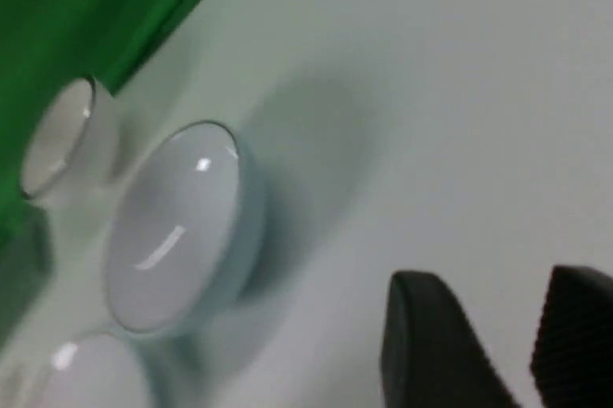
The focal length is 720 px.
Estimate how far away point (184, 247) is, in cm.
46.1
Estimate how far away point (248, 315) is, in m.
0.383
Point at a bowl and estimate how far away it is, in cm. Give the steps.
Pixel: (63, 178)
Opposite edges: (57, 205), (89, 77)
Apparent size = √((89 − 57)² + (205 − 77)²) = 132 px
Physical size ≈ 11.0 cm
Distance = focal length × physical size ÷ apparent size = 720 × 11.0 ÷ 132 = 60.0 cm
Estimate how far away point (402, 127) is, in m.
0.358
